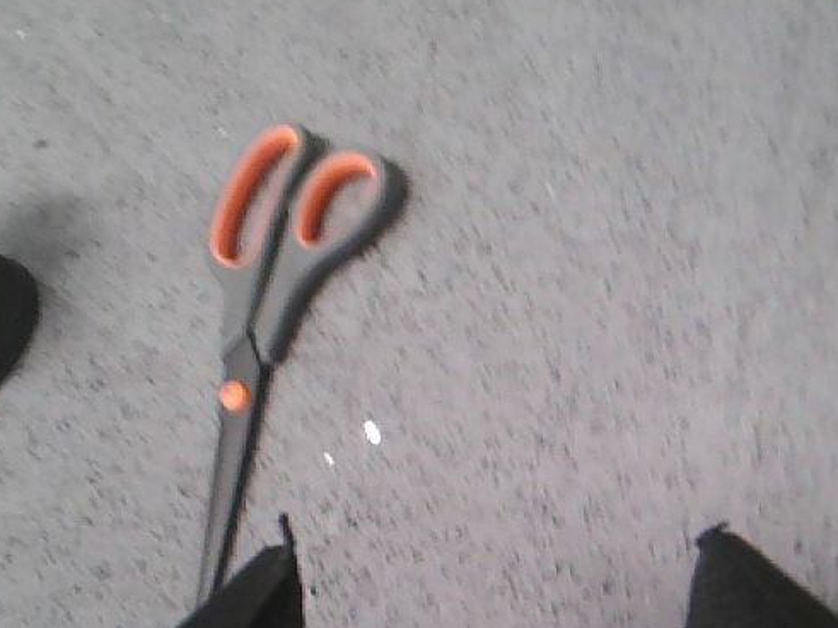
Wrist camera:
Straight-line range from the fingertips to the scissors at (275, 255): 0.246m.
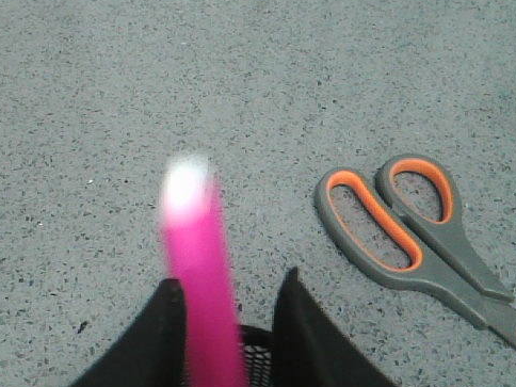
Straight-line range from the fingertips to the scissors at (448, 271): 0.176m.
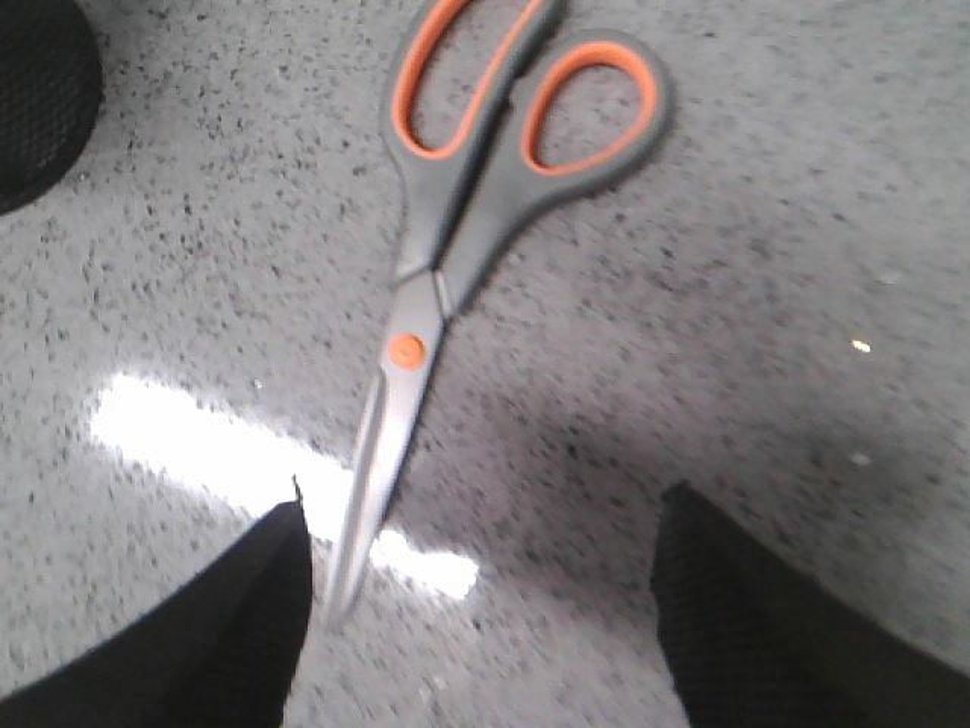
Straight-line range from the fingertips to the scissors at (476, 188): 0.122m.
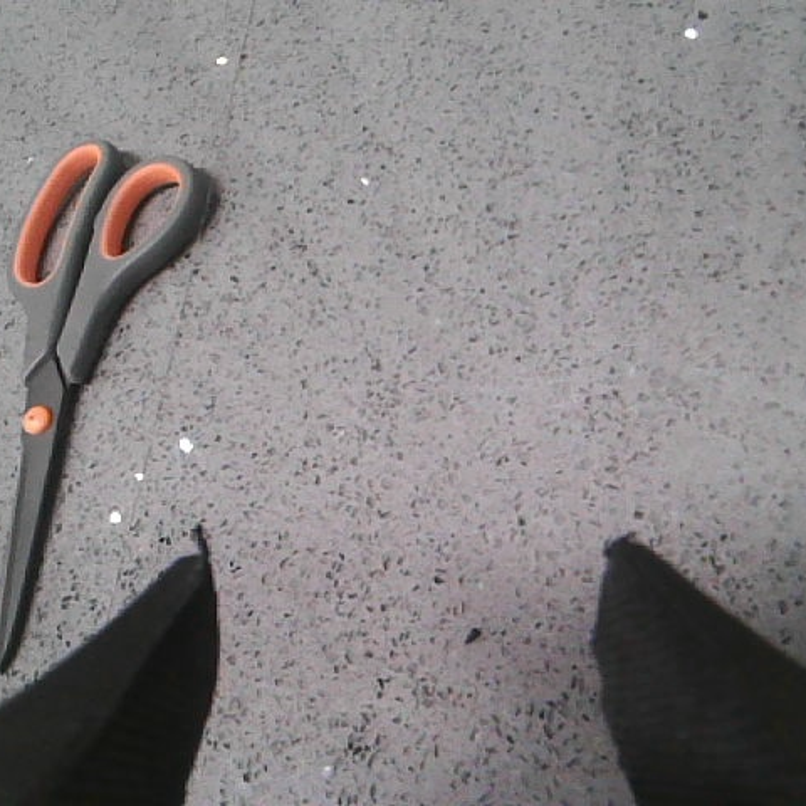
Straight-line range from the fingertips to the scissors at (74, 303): 0.230m.
